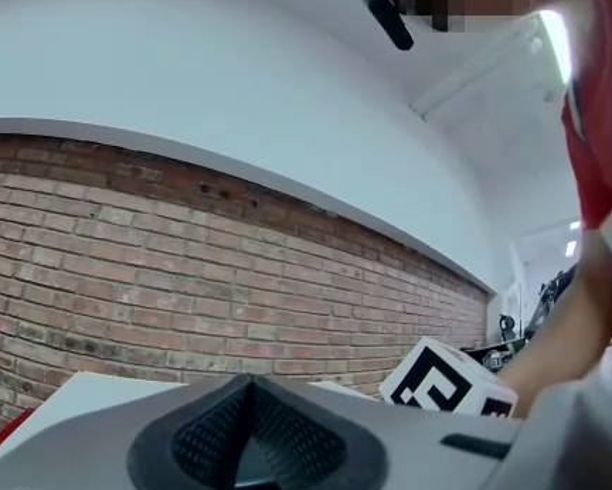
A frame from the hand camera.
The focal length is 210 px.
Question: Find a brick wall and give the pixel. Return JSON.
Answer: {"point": [148, 261]}

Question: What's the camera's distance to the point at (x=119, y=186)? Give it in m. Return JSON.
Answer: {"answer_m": 0.521}

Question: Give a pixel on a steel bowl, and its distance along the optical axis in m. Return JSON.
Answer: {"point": null, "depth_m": null}

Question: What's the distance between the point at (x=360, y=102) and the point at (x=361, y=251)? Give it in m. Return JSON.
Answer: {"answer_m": 0.935}

